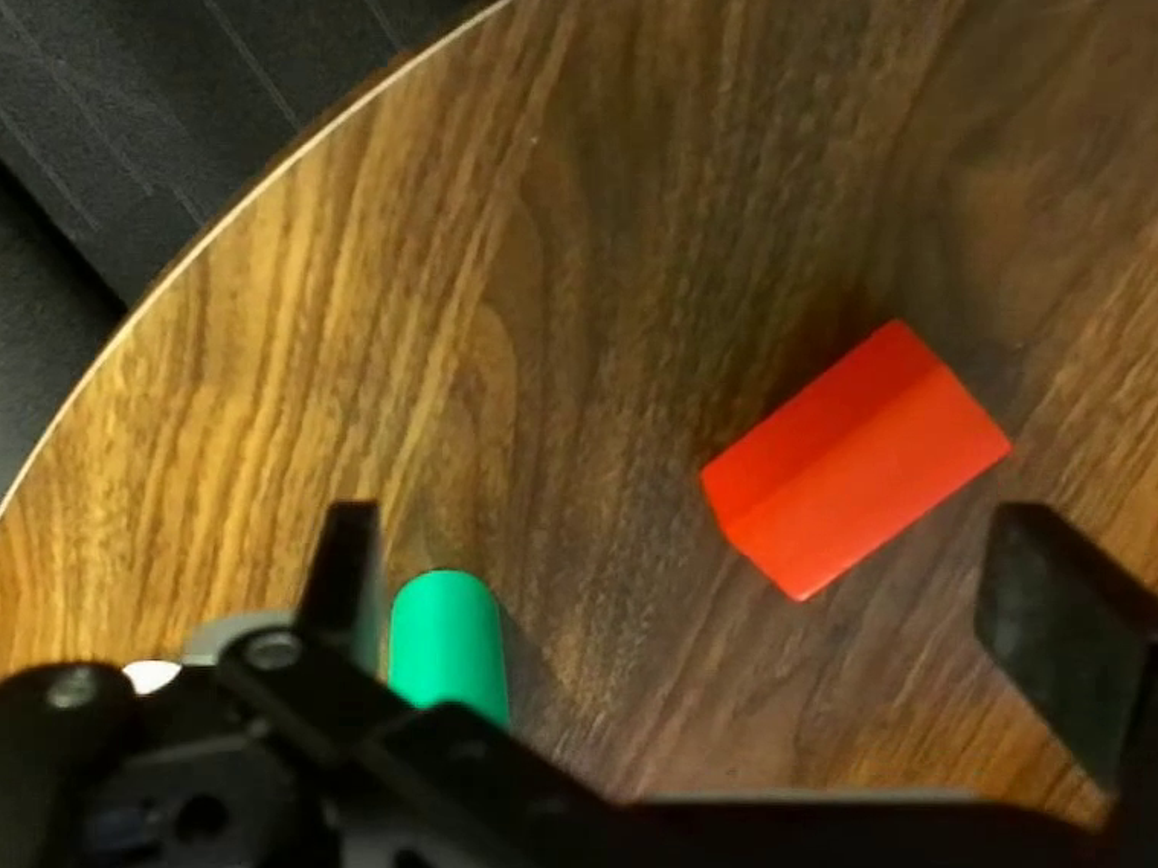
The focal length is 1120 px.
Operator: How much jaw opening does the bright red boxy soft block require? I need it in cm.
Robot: 3.8
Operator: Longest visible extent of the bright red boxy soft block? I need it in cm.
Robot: 5.9
